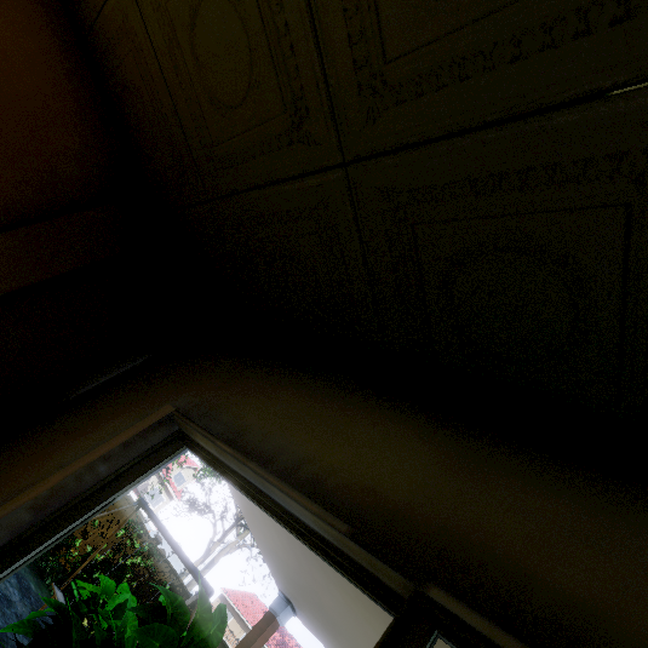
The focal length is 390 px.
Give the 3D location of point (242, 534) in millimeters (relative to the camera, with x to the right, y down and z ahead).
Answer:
(-11651, 30000, 53549)

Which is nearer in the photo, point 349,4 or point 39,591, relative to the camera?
point 349,4

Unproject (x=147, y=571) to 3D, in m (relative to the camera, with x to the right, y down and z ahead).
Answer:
(-5.38, 7.51, 11.28)

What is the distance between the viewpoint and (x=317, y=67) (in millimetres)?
1261

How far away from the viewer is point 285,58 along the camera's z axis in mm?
1333

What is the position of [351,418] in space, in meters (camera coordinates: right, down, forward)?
(0.10, 0.37, 1.51)

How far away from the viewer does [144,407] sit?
204 cm

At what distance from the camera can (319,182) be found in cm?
147

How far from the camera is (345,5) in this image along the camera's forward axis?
1114mm

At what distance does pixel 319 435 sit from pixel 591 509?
842 mm

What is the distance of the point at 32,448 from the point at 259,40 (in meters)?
2.16

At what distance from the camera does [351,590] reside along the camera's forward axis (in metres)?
2.34

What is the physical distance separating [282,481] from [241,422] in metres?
0.50

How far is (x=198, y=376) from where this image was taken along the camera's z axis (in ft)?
7.31

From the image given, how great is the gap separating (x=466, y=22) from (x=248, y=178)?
1.06 metres

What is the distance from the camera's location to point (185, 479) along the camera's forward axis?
122ft

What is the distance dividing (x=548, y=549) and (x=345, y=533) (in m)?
0.47

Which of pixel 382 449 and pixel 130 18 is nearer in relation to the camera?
pixel 382 449

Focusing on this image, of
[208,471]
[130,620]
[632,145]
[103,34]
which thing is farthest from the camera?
[208,471]

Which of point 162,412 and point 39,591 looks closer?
point 162,412

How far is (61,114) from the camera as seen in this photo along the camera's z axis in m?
2.24

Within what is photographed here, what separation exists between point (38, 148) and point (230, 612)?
58215 millimetres

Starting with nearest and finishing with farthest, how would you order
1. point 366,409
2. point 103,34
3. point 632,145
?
point 632,145 → point 366,409 → point 103,34
